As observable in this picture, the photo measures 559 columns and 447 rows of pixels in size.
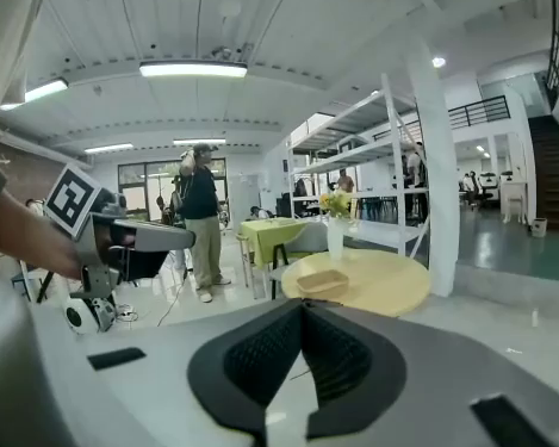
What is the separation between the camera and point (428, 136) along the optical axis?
1.177 metres

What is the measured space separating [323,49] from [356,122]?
3.549 ft

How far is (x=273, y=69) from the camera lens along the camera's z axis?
1.989 m

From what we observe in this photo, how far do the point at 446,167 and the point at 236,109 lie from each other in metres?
3.513

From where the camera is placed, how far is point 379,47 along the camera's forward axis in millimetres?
1341

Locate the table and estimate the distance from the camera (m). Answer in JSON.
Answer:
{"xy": [378, 287], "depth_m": 0.548}

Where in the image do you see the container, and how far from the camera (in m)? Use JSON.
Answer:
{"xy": [323, 283], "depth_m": 0.622}

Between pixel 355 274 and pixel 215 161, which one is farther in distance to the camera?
pixel 215 161

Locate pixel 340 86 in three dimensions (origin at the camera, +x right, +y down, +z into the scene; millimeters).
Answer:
(875, -2063, 2159)

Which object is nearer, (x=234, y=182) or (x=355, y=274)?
(x=355, y=274)

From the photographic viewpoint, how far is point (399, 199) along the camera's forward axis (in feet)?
3.857

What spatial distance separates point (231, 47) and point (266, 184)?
404.7cm

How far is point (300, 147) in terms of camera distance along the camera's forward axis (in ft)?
8.868

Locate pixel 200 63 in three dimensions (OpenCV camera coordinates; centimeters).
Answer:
(-87.4, -162.5, 140.7)

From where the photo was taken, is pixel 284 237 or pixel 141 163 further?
pixel 141 163

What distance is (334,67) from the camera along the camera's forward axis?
76.58 inches

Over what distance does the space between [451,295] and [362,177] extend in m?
7.124

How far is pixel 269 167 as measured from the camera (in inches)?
215.84

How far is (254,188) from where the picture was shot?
550.9cm
